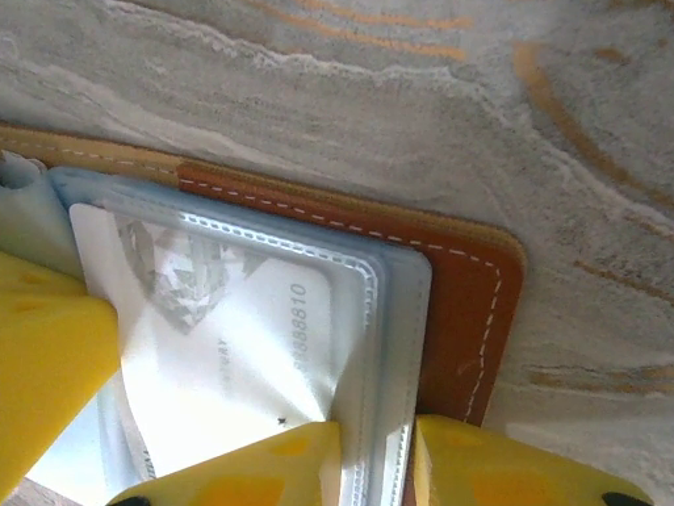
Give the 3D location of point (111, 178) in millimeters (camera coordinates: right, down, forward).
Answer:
(-41, -13, 95)

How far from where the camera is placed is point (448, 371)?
83 millimetres

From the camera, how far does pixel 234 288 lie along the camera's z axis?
0.088 meters

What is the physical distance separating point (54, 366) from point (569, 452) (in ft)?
0.299

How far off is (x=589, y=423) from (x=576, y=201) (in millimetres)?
39

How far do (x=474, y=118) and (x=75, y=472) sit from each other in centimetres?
14.1

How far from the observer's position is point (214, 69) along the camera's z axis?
0.254ft

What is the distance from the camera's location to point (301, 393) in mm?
93

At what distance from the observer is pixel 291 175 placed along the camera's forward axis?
0.266 feet

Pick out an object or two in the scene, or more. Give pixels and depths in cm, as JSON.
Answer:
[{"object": "whitish rectangular credit card", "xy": [212, 338], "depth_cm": 9.6}]

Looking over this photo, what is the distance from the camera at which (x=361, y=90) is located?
0.227 ft

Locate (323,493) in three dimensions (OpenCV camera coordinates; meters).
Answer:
(-0.002, 0.035, 0.074)

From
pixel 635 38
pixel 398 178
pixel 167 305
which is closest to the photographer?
pixel 635 38

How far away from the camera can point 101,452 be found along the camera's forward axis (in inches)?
5.19

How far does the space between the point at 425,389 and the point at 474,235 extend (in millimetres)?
30

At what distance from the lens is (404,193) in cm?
7.4

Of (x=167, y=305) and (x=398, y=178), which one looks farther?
(x=167, y=305)

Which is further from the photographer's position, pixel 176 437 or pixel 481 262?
pixel 176 437
